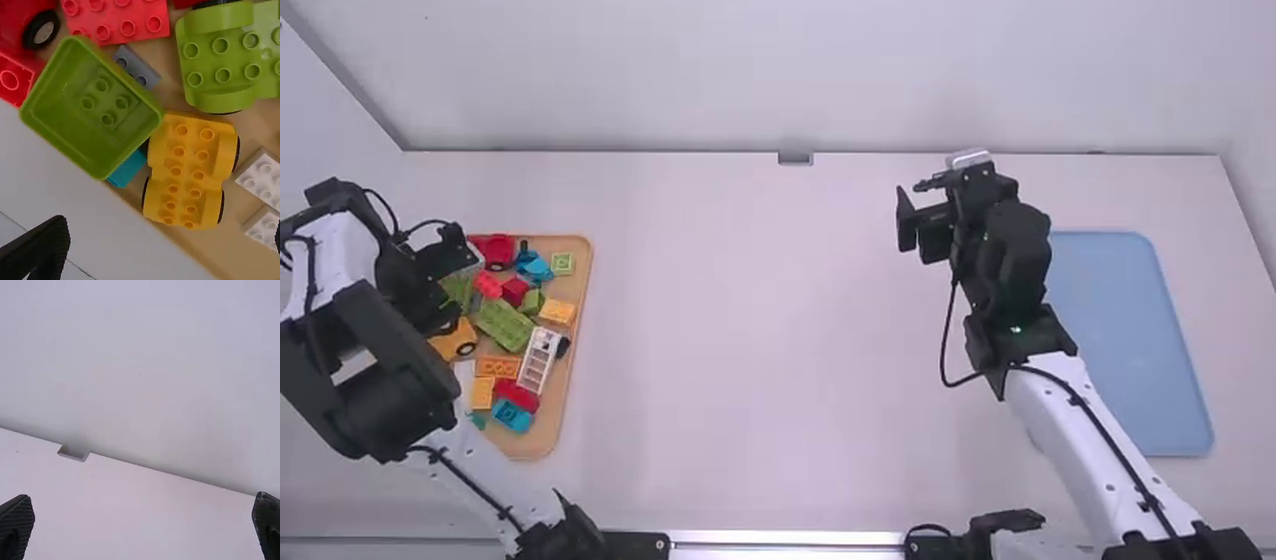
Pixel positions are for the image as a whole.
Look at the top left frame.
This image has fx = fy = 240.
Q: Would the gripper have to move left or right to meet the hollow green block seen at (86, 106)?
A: Left, judging by the image.
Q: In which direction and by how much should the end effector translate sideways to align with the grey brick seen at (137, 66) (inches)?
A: Estimate: 0.9 in left.
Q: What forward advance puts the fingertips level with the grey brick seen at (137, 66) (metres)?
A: 0.096 m from the fingertips.
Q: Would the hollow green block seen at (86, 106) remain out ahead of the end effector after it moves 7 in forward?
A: nope
